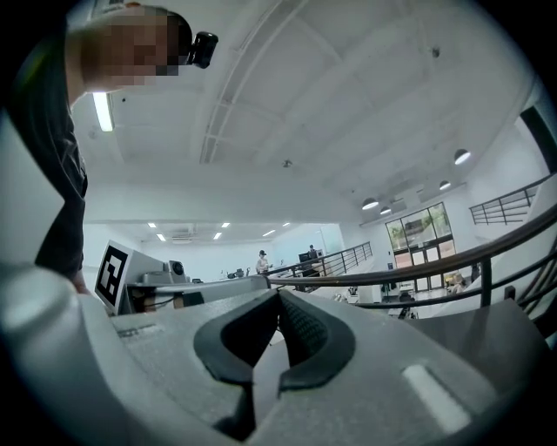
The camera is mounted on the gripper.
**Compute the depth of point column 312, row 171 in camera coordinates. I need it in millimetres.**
That's 3911 mm.

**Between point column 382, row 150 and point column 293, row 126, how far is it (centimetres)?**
About 302.4 cm.

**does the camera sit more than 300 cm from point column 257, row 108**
Nope

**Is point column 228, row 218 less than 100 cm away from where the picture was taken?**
Nope

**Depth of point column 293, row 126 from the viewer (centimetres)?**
Somewhere near 234.9 cm.

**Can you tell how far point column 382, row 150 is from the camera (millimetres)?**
Approximately 3150 mm.

